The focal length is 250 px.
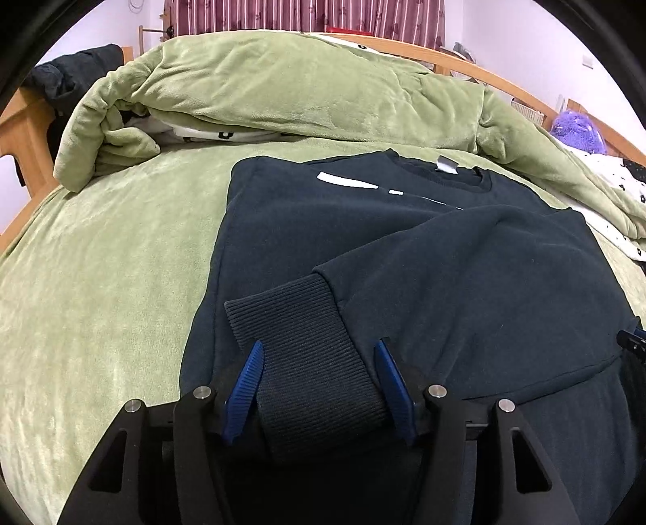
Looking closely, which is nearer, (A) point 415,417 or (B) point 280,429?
(A) point 415,417

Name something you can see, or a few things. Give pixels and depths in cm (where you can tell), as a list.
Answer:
- green plush blanket [101, 283]
- dark navy sweatshirt [364, 225]: 16.3 cm
- rumpled green duvet [283, 93]: 31.6 cm

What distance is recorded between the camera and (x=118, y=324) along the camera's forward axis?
0.133m

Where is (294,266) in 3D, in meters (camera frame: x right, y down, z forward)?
(-0.014, -0.008, 0.142)

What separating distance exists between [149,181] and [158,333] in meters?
0.277

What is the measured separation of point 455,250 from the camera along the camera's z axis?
0.141 m

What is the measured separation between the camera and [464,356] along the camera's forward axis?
109 millimetres

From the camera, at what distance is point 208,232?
0.645 ft

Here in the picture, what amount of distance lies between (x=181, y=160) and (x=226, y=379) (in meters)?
0.387

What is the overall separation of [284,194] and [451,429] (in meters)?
0.183

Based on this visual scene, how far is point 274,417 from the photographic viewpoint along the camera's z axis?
89mm

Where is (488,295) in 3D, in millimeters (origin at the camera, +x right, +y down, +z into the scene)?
(107, 9, 131)

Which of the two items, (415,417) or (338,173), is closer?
(415,417)

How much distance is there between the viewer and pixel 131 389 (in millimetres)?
106

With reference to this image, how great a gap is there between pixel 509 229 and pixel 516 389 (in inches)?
5.30

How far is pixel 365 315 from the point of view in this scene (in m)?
0.118

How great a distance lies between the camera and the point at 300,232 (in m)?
0.158

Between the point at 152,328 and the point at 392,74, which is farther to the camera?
the point at 392,74
